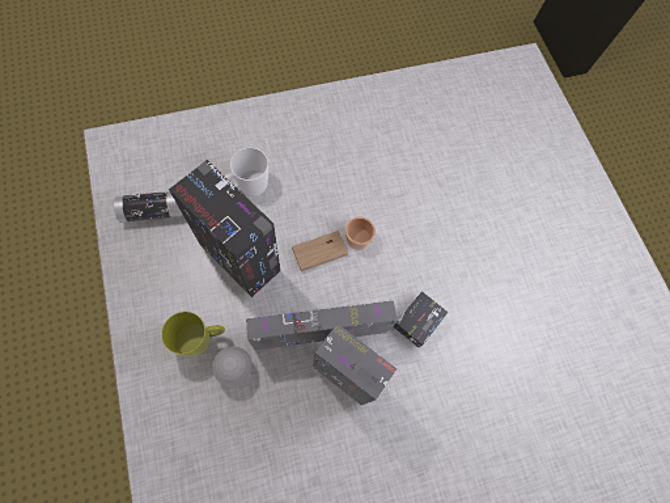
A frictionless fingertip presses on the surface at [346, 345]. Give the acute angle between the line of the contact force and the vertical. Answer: approx. 0°
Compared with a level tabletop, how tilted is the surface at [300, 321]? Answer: approx. 0°
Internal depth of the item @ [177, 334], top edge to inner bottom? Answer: approx. 69 mm
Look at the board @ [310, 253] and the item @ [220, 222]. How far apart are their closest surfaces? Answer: approx. 36 mm
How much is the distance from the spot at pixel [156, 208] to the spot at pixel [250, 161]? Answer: approx. 205 mm
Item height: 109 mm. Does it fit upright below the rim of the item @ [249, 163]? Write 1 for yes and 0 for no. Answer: 0
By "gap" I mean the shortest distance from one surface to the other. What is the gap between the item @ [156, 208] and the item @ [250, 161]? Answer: approx. 28 mm
